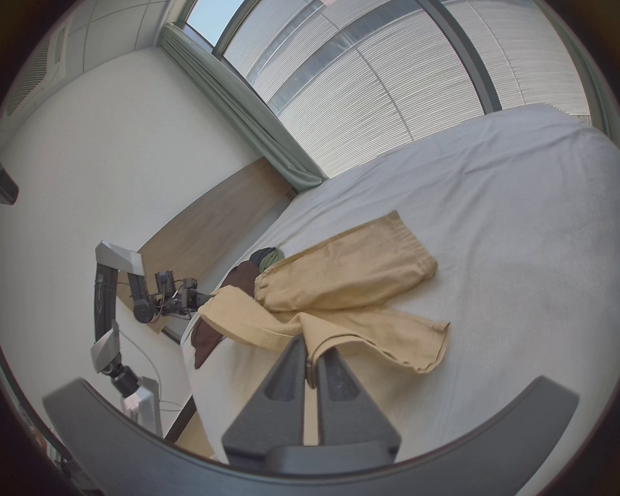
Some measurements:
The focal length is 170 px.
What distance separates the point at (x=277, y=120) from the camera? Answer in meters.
1.07 m
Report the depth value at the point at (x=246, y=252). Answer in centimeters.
104 cm
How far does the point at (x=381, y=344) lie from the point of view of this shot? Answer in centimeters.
20 cm
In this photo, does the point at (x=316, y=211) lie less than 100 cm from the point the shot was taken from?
Yes
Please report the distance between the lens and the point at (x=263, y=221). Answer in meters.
1.26 m
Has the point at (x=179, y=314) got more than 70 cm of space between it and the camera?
No
